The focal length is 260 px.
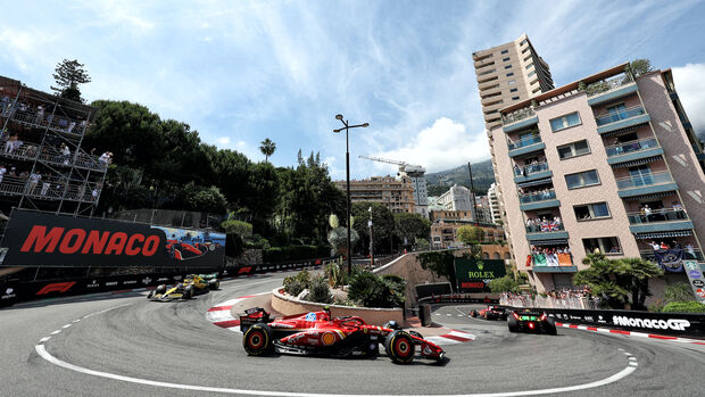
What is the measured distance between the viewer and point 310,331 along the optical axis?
21.3 ft

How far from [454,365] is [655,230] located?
2552cm

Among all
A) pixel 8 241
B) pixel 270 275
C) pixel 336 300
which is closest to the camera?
pixel 336 300

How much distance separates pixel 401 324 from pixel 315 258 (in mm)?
40464

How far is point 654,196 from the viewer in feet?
70.1

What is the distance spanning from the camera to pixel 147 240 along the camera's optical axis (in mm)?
23000

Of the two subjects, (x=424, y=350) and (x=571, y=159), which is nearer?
(x=424, y=350)

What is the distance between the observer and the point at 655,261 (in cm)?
2028

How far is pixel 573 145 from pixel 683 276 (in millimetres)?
12642

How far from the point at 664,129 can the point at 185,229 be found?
43.1m

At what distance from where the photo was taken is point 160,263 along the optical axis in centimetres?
2347

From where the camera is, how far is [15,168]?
2395cm

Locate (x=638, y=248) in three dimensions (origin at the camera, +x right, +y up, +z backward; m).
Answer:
(22.71, -3.97, -20.98)

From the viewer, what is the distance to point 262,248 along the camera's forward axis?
38.3m

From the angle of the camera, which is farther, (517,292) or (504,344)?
(517,292)

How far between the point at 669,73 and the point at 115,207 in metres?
56.0

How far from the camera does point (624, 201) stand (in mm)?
22062

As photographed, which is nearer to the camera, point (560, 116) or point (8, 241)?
point (8, 241)

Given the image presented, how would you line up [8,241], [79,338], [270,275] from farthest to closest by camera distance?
[270,275], [8,241], [79,338]

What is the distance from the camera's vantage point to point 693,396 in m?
4.56

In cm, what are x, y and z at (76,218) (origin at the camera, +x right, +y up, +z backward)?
(-2014, -149, -1930)

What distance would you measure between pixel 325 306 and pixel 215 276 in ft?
43.6

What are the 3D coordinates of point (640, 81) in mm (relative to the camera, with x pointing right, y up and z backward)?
(25140, 10215, -23047)
